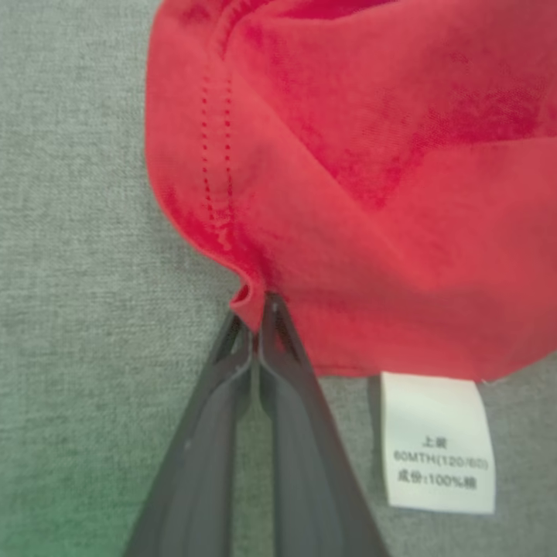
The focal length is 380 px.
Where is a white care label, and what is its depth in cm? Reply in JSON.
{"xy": [438, 455], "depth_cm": 9.5}
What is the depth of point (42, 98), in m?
0.121
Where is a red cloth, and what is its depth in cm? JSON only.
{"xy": [424, 161], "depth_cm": 12.4}
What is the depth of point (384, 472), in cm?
9.3
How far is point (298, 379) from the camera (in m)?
0.076
